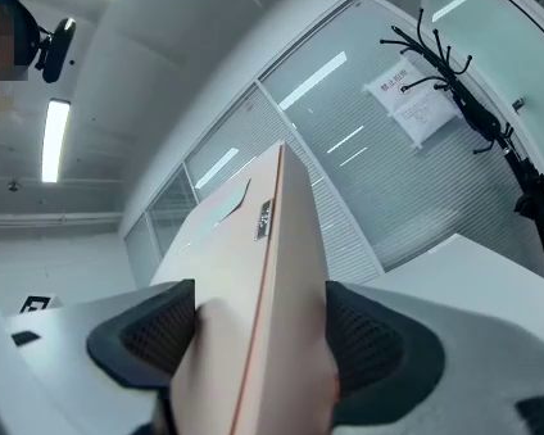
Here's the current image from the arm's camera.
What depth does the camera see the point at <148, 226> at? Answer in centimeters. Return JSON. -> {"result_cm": 224.6}
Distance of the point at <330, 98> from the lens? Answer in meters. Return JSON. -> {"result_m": 1.085}
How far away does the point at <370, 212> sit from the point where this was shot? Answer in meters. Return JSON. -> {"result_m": 1.077}
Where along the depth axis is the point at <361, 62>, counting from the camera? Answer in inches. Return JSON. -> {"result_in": 37.1}
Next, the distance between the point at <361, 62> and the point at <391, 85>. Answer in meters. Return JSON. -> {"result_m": 0.258}
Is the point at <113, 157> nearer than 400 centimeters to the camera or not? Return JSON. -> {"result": true}
